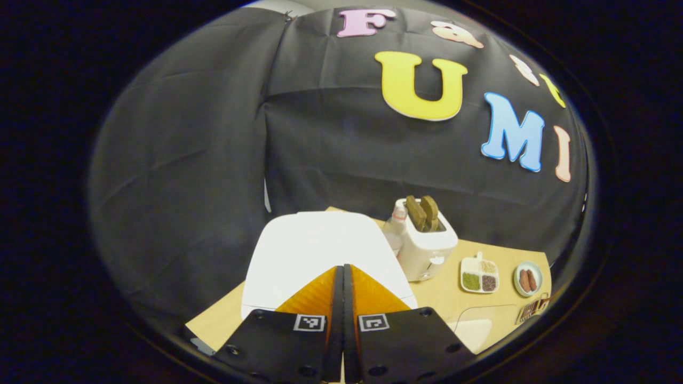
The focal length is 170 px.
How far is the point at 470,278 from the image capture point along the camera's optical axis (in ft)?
1.143

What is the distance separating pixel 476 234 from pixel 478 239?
4.1cm

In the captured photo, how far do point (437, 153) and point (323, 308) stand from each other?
624 millimetres

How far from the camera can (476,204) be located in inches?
21.33

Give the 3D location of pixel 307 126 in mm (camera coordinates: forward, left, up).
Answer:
(664, 153, 325)

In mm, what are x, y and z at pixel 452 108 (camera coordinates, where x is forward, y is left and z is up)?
(427, -378, 337)

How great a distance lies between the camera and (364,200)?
2.388 feet

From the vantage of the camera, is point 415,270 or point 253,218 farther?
point 253,218

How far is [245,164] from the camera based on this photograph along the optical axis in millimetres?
675

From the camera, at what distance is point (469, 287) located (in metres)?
0.319

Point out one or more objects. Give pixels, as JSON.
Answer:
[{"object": "rice box", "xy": [483, 325]}, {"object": "holder", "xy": [533, 309]}, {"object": "white rice cooker", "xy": [315, 250]}]

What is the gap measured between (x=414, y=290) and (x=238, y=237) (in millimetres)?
810

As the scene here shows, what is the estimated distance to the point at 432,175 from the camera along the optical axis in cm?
57.4

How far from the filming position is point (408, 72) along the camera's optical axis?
0.421m

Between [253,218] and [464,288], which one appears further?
[253,218]

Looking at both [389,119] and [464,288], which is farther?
[389,119]

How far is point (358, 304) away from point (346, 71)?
2.442 ft

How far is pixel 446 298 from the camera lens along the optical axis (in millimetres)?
310
